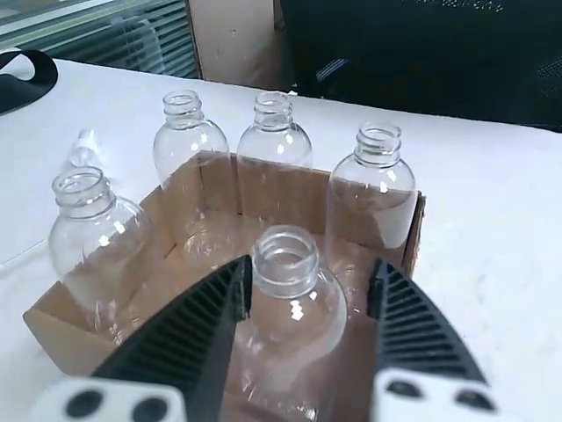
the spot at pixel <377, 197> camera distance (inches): 7.9
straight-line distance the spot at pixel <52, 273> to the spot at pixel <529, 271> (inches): 13.3
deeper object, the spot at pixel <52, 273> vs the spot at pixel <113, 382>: spot at pixel <52, 273>
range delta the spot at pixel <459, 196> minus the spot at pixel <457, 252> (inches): 2.1
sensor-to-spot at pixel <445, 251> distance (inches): 11.8
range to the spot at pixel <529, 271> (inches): 11.0
